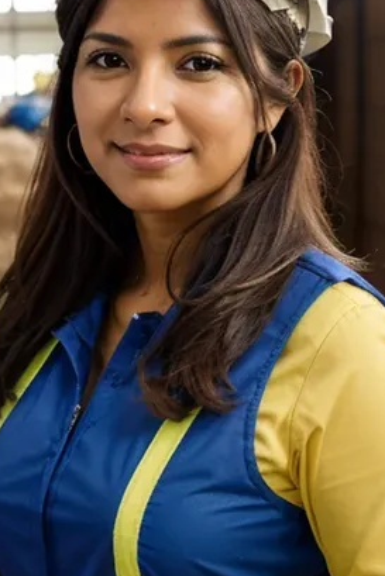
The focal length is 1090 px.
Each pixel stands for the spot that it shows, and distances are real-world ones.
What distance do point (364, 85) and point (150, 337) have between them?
6.88 m

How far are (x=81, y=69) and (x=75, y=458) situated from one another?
1.72 feet

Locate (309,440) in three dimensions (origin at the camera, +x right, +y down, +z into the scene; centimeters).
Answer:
(14, 18, 127)

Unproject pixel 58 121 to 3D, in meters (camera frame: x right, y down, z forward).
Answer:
(-0.21, -0.26, 1.69)

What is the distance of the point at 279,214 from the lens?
4.86ft

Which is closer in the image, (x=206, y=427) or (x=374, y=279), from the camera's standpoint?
(x=206, y=427)

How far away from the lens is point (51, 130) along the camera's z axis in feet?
5.55

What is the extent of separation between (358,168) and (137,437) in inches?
277

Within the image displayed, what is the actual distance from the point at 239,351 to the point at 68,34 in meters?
0.52

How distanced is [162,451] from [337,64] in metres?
7.64

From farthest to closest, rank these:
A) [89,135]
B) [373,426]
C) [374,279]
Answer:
[374,279] > [89,135] > [373,426]

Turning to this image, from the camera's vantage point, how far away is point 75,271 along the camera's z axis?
1.75 metres

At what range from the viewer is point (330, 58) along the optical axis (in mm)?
8707

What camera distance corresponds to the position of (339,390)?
126 cm

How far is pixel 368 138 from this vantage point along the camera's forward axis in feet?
26.2

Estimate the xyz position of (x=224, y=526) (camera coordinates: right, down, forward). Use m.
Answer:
(0.04, 0.28, 1.30)

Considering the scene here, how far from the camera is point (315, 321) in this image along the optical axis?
133 cm

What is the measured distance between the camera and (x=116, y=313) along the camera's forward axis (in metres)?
1.70

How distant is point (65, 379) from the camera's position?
5.18ft

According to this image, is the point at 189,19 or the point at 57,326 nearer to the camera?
the point at 189,19

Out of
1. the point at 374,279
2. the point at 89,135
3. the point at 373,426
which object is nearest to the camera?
the point at 373,426

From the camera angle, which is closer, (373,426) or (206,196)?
(373,426)

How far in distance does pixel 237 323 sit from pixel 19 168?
458 inches
